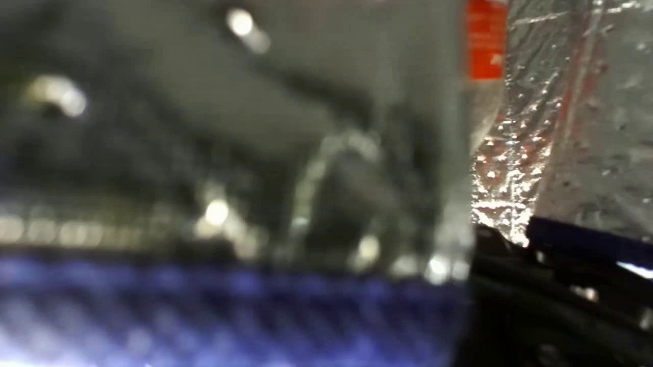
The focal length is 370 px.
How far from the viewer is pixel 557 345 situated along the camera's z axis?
7.4 centimetres

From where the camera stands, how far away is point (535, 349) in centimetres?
7.2
